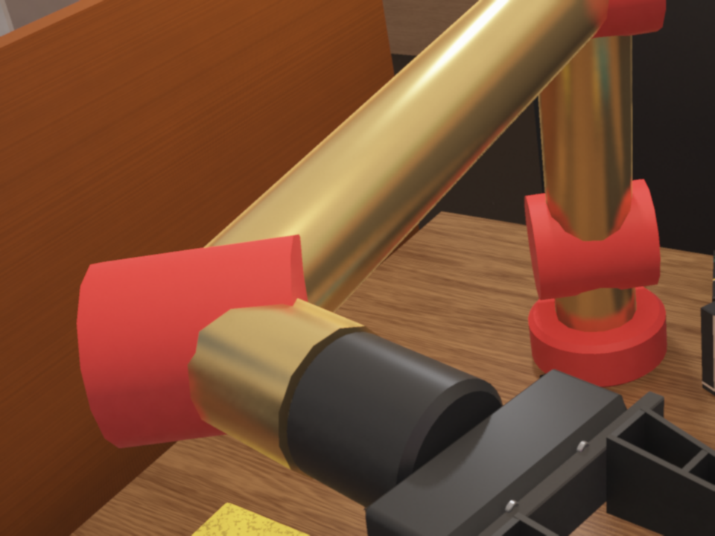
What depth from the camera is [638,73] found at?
108.0cm

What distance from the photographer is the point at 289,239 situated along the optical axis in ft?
1.36

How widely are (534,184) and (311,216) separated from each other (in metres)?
2.42

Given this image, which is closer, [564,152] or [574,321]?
[564,152]

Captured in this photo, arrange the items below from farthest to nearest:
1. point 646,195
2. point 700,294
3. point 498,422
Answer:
point 700,294, point 646,195, point 498,422

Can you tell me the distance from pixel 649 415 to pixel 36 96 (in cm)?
48.0

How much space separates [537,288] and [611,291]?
0.05 m

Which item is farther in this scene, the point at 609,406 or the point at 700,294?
the point at 700,294

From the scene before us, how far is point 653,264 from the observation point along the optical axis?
0.73m

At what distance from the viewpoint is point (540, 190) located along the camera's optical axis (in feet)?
9.10

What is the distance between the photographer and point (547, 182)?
2.354 feet

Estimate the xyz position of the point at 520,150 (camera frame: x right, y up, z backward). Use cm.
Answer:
(43.2, 31.0, -299.3)

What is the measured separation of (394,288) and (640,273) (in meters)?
0.25

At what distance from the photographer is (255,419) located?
1.229 ft

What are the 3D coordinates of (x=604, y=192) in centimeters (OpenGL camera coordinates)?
(15.2, 4.7, -69.8)

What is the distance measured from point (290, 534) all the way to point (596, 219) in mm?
270

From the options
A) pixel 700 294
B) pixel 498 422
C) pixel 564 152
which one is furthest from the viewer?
pixel 700 294

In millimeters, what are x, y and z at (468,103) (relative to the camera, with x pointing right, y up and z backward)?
(50, 74, -508)

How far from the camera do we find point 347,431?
0.35 m

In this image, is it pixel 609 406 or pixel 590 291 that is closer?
pixel 609 406

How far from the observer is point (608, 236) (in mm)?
723

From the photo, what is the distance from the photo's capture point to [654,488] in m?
0.33

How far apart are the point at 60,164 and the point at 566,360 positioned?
356 millimetres
